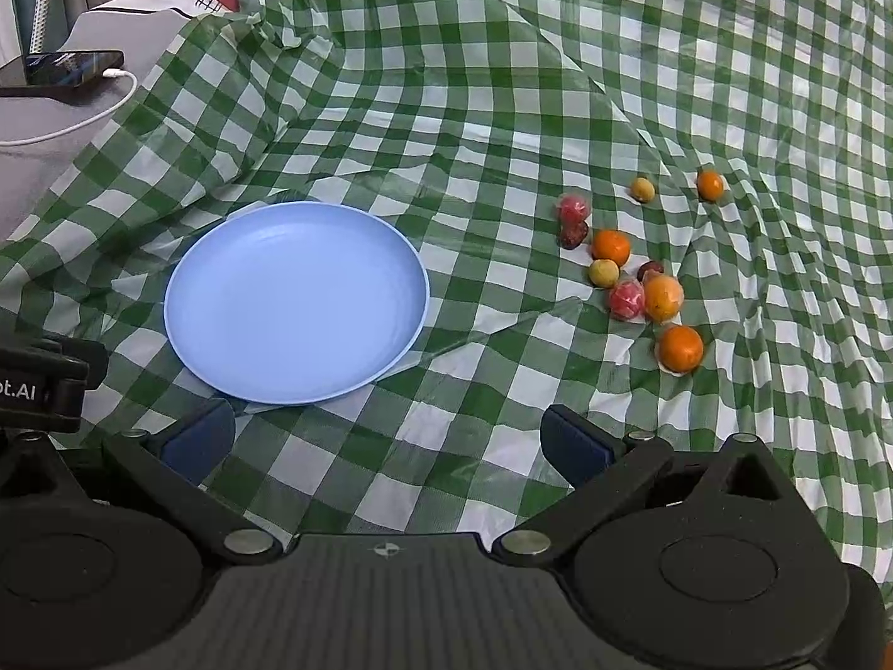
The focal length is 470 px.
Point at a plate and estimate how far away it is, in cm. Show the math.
Position in the image: (292, 303)
Edge pixels: (164, 310), (428, 295)
Apparent size = sqrt((428 - 164)^2 + (310 - 295)^2) = 264 px
Actual size ≈ 19.9 cm
Depth = focal length * actual size / apparent size = 470 * 19.9 / 264 = 35.4 cm
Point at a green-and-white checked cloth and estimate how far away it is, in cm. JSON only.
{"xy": [439, 53], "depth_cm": 55.3}
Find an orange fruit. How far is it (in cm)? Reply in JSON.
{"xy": [610, 244], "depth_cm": 39.7}
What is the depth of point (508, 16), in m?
0.486
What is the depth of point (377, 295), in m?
0.369
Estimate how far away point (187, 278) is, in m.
0.354
